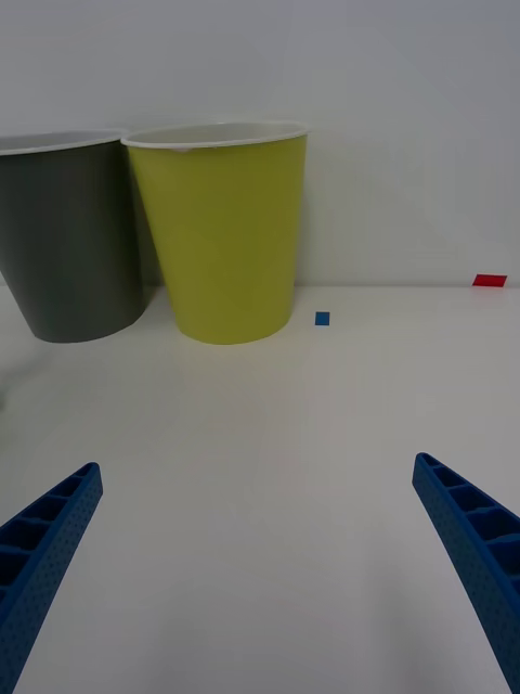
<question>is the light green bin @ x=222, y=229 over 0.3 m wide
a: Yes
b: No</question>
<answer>b</answer>
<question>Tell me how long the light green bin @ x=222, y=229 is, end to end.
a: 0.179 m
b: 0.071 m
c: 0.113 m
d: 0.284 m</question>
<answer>d</answer>
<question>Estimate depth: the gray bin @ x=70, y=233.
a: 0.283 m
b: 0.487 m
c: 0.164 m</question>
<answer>b</answer>
